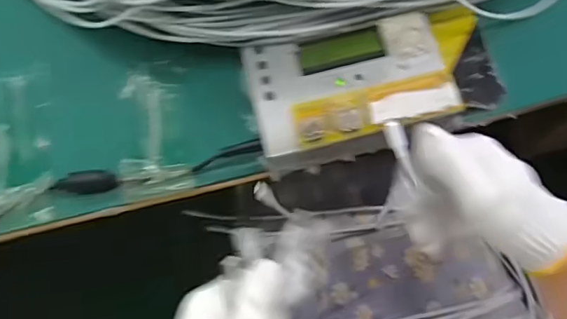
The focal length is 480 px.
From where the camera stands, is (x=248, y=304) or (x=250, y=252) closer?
(x=248, y=304)

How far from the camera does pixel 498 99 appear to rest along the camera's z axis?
1.162 ft

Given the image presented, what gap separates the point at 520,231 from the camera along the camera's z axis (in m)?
0.301

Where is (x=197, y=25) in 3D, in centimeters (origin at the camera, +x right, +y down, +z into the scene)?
(-6.3, -10.0, 35.9)

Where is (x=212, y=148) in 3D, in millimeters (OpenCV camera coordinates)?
(-50, -8, 356)

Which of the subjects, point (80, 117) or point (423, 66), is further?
point (80, 117)

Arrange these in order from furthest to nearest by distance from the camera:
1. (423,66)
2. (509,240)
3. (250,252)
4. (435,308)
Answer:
(435,308) → (250,252) → (423,66) → (509,240)

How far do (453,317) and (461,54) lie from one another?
0.245 metres

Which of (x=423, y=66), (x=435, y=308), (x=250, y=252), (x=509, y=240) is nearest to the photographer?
(x=509, y=240)

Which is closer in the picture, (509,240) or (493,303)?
(509,240)

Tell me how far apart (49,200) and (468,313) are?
1.207ft

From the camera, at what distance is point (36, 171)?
1.194 feet

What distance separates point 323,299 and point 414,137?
0.221m

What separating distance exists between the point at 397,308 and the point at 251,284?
7.68 inches

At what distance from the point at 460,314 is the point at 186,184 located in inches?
11.14

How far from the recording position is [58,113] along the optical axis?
1.258 feet

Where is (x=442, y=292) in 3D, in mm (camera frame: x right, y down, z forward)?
(154, 127, 456)

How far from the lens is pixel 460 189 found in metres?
0.311

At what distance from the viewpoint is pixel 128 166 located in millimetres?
360

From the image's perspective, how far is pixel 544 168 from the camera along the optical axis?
3.213 ft

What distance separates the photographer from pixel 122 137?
37.2 cm

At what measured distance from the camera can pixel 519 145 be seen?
96.7 cm

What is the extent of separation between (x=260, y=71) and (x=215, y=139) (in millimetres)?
60
